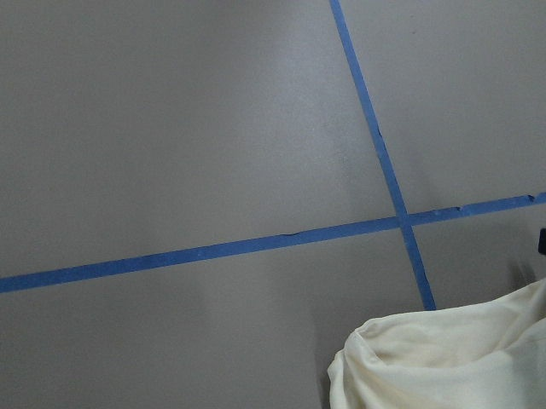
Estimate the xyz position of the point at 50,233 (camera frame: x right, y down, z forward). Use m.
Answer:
(-0.157, 0.019, 0.279)

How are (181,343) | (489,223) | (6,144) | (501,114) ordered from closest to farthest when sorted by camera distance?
(181,343) → (6,144) → (489,223) → (501,114)

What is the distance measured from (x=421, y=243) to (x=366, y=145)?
9.5 cm

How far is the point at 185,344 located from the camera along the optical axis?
0.887 ft

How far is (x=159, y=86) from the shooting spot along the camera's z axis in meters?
0.330

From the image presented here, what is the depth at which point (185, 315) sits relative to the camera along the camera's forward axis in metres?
0.276

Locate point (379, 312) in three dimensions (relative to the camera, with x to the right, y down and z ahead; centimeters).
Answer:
(8.0, 7.9, 29.9)

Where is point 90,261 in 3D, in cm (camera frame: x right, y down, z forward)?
(-12.8, 3.8, 27.8)

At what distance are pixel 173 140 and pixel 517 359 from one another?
0.992 ft

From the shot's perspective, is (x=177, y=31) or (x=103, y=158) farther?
(x=177, y=31)

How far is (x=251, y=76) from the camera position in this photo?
13.68 inches

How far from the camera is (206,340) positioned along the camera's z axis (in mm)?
273

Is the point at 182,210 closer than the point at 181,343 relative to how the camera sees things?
No

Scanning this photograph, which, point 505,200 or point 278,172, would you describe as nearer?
point 278,172

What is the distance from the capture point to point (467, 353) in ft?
0.920

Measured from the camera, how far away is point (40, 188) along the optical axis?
11.34 inches

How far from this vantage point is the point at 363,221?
0.321 meters

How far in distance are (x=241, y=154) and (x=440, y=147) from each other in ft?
0.589

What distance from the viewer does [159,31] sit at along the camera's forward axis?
348 millimetres

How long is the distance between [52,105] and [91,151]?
0.051 meters

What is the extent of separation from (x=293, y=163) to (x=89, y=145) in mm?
160

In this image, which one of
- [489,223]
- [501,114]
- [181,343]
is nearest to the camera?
[181,343]

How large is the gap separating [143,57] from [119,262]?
175 mm
